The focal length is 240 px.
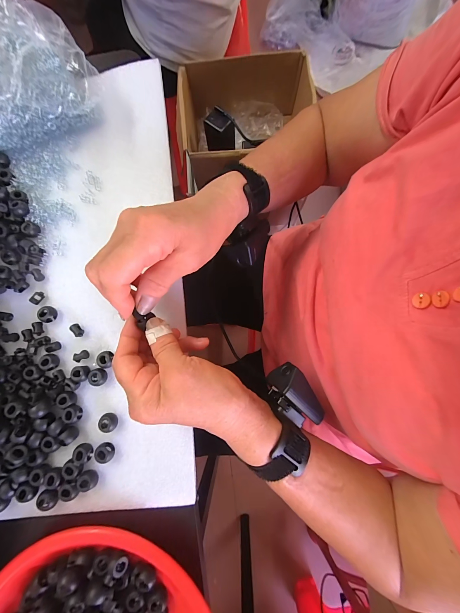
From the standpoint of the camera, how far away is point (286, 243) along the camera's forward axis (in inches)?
16.83

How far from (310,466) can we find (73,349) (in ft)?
0.865

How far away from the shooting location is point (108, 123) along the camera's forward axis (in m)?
0.309

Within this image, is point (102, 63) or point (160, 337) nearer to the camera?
point (160, 337)

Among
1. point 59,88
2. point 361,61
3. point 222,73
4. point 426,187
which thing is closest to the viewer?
point 426,187

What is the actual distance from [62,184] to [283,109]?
60.6 centimetres

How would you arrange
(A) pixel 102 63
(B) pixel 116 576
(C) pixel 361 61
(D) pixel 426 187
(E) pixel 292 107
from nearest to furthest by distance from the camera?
1. (D) pixel 426 187
2. (B) pixel 116 576
3. (A) pixel 102 63
4. (E) pixel 292 107
5. (C) pixel 361 61

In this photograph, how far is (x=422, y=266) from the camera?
0.191 metres

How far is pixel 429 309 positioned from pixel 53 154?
43.2cm

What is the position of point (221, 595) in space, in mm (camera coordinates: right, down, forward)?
(-30, 963, 810)

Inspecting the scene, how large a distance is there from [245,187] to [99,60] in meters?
0.336

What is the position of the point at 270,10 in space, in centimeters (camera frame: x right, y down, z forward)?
(19.8, -145.4, 119.4)

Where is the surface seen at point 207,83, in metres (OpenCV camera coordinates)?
(-0.052, -0.508, 0.553)

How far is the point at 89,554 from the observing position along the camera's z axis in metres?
0.224

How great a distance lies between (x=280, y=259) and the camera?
415mm

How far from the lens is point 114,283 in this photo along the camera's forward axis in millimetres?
172

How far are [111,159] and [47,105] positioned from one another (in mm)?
79

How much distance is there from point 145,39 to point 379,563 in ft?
3.225

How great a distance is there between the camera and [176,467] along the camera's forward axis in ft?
0.781

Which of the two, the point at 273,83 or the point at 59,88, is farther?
the point at 273,83

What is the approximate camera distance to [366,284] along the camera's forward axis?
0.719ft

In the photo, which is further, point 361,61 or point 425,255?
point 361,61

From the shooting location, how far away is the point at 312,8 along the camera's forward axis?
3.949 ft
